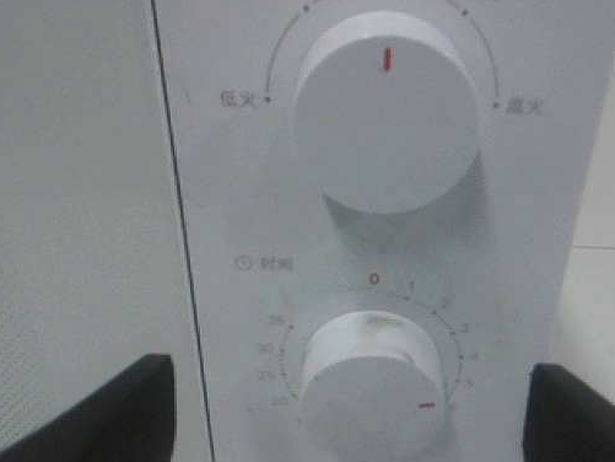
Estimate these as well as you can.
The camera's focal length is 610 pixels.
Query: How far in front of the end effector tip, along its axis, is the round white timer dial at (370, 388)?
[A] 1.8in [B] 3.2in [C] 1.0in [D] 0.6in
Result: [C] 1.0in
